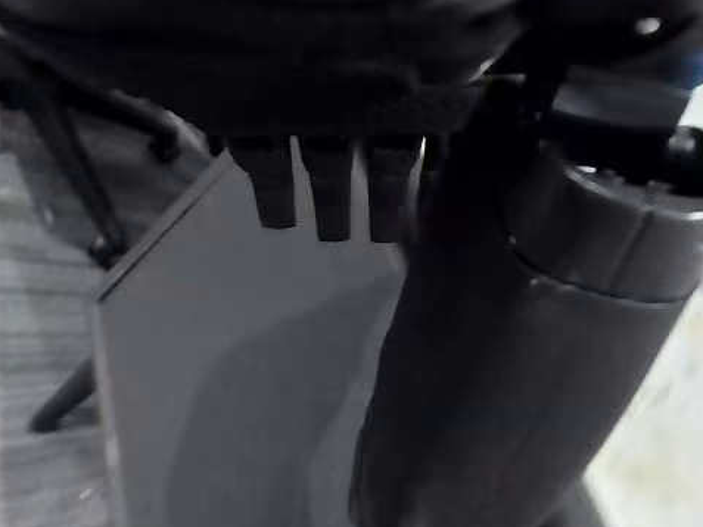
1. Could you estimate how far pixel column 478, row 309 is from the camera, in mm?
60 mm
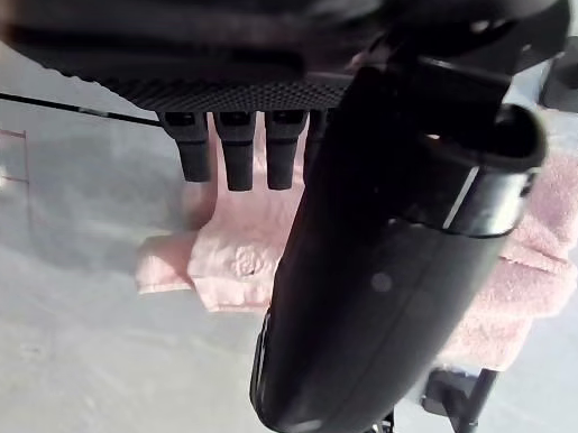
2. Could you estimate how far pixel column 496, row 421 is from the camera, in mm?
387 mm
